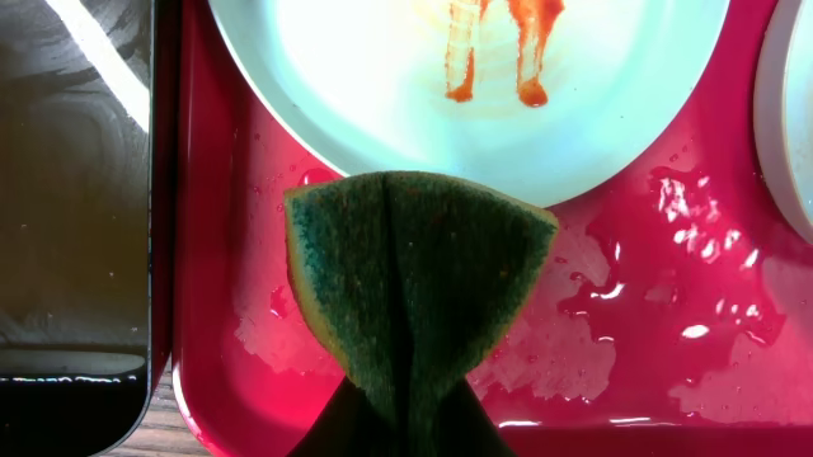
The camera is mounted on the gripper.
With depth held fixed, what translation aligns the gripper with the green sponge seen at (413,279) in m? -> 0.002 m right, then 0.034 m up
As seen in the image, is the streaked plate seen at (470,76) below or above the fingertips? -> above
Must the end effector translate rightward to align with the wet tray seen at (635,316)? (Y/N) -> Y
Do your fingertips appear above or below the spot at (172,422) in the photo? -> above
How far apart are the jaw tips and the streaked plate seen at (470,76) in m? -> 0.114 m
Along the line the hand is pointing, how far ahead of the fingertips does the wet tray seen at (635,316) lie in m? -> 0.075 m
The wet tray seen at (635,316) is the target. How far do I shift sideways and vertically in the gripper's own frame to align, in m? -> 0.102 m right, then 0.042 m down
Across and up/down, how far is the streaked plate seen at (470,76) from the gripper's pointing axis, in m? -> 0.025 m right, then 0.055 m up
